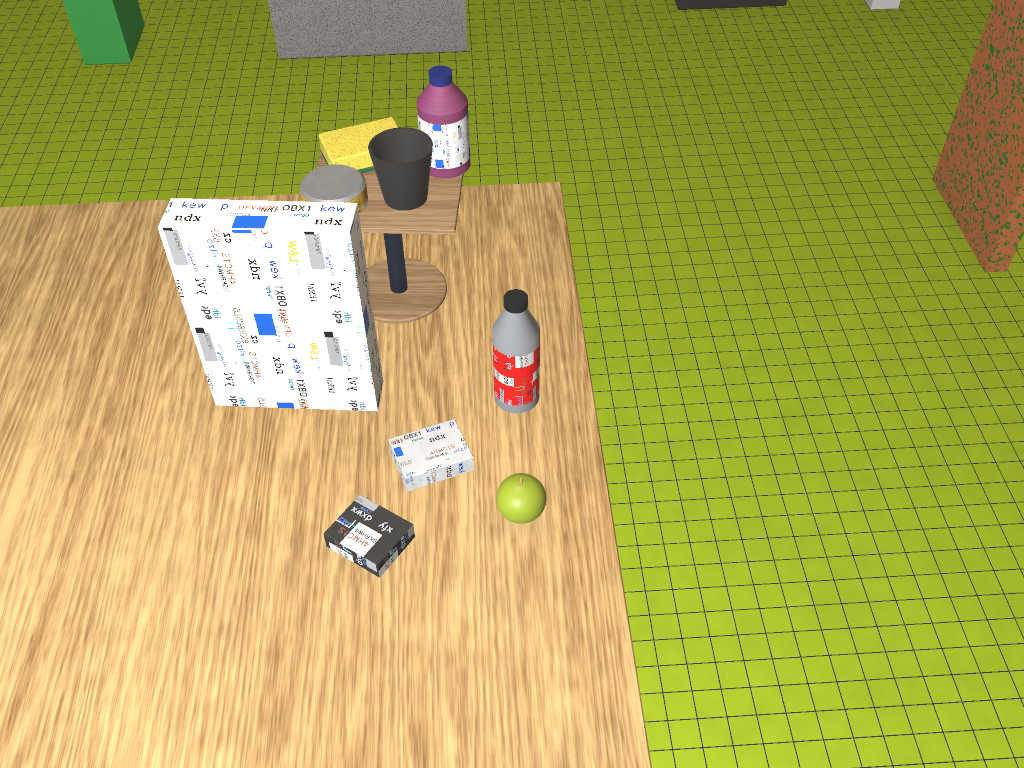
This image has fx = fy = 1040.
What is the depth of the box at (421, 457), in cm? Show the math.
Actual size ≈ 9.2 cm
Edge pixels: (396, 466), (466, 443)
Size in pixels = √((466 − 396)² + (466 − 443)²) = 74 px
Depth = focal length × actual size / size in pixels = 1040 × 9.2 / 74 = 129.3 cm
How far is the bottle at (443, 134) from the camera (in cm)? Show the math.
Actual size ≈ 14.6 cm
Edge pixels: (439, 65), (447, 177)
Size in pixels = √((447 − 439)² + (177 − 65)²) = 112 px
Depth = focal length × actual size / size in pixels = 1040 × 14.6 / 112 = 135.6 cm
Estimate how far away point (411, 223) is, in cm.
133.9
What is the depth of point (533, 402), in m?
1.38
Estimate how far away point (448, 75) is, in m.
1.32
